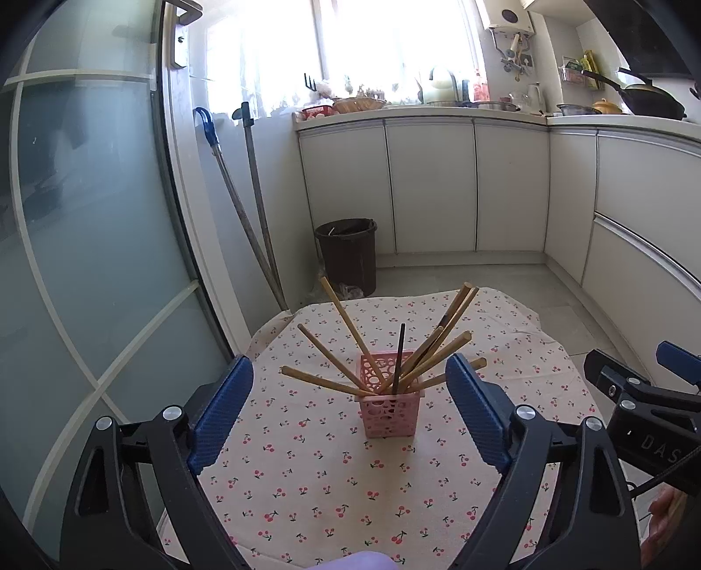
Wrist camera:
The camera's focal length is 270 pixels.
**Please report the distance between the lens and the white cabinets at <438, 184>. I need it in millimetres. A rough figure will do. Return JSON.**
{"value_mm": 1119}

